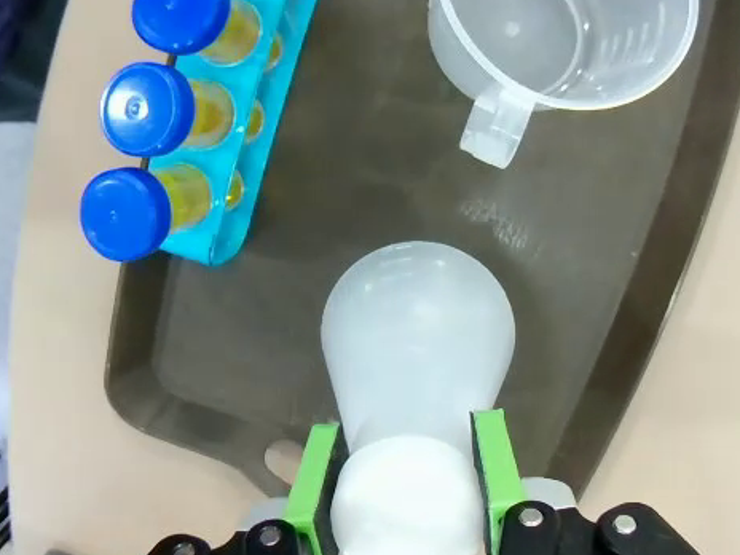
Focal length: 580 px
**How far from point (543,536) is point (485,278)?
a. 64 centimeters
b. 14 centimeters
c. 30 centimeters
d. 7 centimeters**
b

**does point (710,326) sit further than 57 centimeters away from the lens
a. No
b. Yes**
a

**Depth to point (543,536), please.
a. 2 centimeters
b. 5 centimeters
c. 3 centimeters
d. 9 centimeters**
d

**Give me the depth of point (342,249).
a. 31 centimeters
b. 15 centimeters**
a

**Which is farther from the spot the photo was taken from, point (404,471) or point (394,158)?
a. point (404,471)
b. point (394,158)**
b

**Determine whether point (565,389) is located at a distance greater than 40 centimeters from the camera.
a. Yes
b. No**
b

